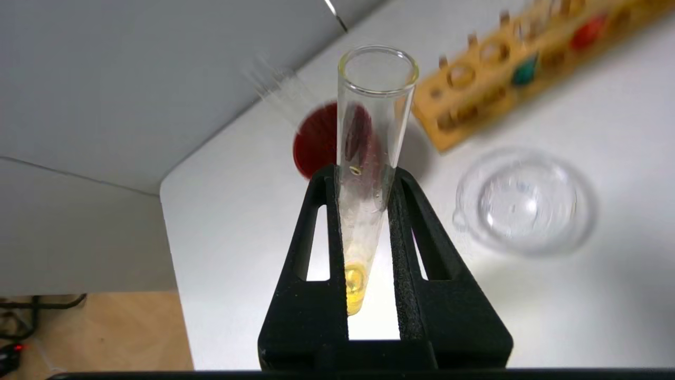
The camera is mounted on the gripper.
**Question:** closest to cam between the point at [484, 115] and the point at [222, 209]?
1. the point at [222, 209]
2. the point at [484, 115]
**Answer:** 2. the point at [484, 115]

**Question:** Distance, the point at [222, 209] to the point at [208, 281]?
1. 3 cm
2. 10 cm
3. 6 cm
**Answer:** 2. 10 cm

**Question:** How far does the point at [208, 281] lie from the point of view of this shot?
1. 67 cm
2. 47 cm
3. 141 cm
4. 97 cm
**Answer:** 2. 47 cm

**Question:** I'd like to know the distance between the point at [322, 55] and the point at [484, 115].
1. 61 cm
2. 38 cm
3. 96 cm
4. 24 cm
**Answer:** 4. 24 cm

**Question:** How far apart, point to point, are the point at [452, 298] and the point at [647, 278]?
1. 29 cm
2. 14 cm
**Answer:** 1. 29 cm

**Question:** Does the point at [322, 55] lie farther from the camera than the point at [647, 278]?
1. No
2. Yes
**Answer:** 2. Yes

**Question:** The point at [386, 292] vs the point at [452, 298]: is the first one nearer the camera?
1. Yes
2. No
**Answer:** 2. No

